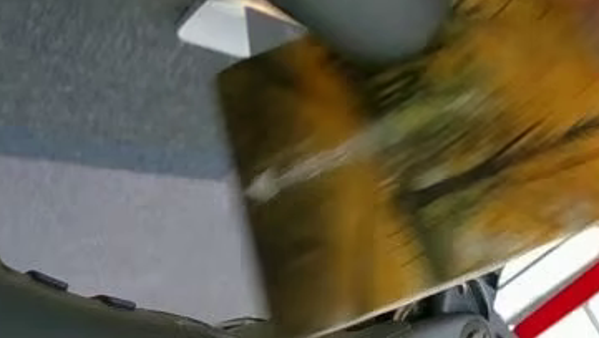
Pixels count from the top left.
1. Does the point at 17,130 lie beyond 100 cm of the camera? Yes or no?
yes
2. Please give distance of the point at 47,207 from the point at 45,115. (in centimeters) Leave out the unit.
42.4
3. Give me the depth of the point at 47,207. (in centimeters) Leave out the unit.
217.7
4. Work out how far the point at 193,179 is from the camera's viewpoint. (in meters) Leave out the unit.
2.321
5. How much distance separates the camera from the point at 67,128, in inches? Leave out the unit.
75.3
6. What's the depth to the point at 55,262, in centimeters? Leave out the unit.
242.9
